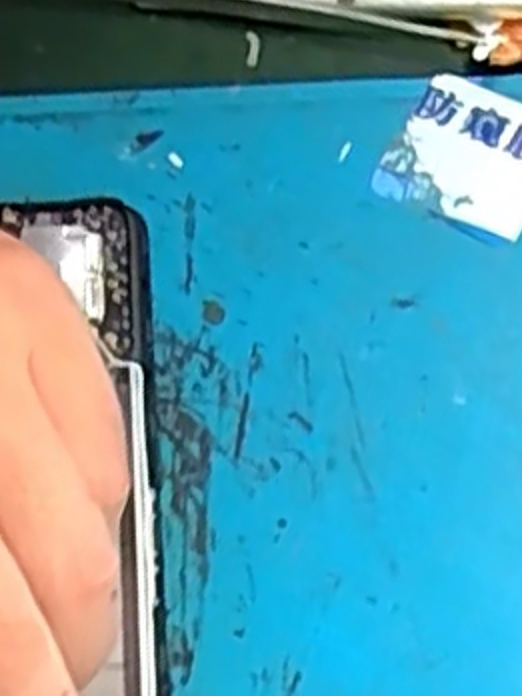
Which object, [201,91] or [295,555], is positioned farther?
[201,91]

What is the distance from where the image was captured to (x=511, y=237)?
10.94 inches

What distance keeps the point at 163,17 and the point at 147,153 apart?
45mm

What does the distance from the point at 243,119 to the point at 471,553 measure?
0.12 m

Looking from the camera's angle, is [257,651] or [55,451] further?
[257,651]

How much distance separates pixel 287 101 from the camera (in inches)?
11.55

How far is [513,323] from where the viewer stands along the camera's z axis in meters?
0.27

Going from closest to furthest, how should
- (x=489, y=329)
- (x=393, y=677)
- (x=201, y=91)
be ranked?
(x=393, y=677) → (x=489, y=329) → (x=201, y=91)

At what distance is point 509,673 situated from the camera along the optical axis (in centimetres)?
22.4

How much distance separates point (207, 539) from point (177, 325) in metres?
0.05

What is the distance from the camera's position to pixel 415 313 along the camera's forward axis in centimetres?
26.5

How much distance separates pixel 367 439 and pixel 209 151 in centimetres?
8.5

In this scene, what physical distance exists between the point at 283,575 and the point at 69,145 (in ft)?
0.40

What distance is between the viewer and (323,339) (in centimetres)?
26.3

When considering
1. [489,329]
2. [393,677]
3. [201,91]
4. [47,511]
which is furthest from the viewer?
[201,91]

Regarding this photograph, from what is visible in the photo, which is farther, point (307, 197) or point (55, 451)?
point (307, 197)

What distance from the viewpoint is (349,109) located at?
11.50 inches

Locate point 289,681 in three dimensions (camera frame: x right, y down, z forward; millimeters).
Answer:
(6, 66, 225)

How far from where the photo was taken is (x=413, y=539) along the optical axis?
240mm

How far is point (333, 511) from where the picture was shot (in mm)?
243

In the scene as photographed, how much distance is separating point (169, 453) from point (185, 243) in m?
0.05

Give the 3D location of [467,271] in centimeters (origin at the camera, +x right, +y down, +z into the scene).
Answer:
(4.8, -1.8, 27.2)

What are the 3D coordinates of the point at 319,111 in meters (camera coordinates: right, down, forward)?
(0.014, -0.057, 0.292)
